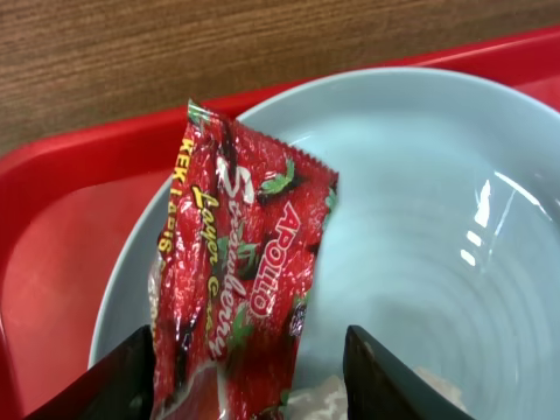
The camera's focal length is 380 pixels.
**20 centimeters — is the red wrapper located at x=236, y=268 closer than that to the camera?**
yes

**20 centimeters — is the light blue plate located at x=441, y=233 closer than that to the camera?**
yes

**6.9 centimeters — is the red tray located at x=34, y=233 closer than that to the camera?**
no

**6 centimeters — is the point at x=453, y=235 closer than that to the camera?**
no

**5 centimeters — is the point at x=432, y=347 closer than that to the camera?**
no

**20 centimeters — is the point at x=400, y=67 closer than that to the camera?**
yes

